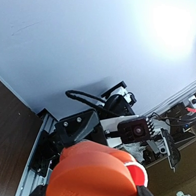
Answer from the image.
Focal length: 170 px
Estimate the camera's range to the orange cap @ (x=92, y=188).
About 3.2 in from the camera.
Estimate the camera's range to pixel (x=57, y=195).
About 3.1 in from the camera.
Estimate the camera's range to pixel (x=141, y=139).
About 9.6 in from the camera.
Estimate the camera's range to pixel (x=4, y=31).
About 22.8 in from the camera.
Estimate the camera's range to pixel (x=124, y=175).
About 3.2 in from the camera.
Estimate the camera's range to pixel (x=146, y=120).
About 9.4 in from the camera.
